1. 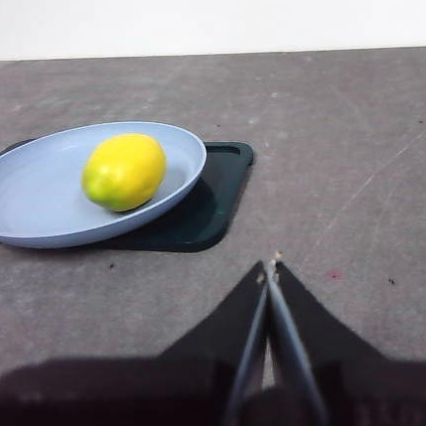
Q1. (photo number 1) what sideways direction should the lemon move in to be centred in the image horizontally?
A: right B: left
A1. A

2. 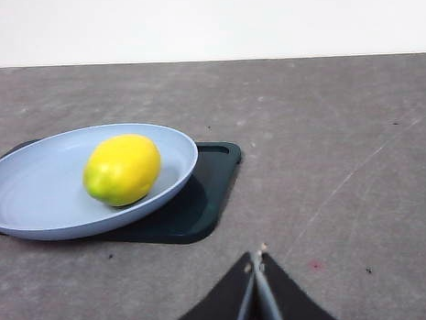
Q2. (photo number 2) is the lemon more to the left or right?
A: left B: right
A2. A

